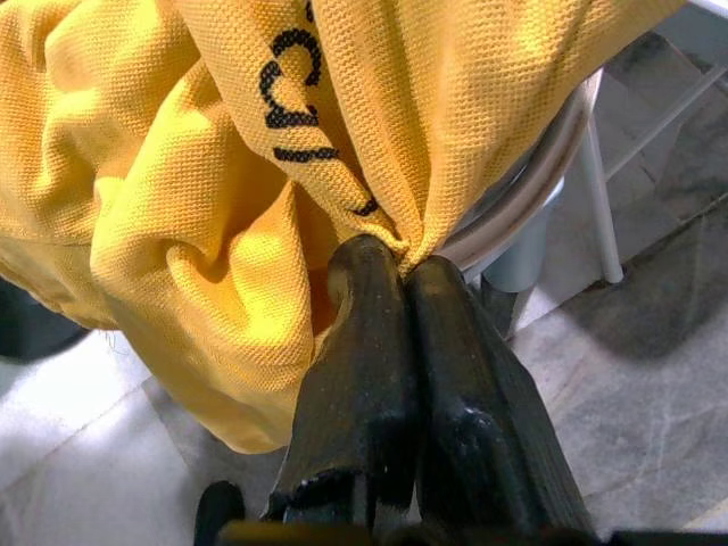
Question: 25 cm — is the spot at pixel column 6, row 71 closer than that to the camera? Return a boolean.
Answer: true

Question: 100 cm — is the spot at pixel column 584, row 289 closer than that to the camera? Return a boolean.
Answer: true

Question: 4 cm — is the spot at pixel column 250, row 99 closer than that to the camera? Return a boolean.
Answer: false

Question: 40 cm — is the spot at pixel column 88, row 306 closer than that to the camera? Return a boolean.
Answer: true

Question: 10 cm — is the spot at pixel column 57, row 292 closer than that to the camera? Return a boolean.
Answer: false

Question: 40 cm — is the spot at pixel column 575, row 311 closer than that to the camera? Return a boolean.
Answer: false

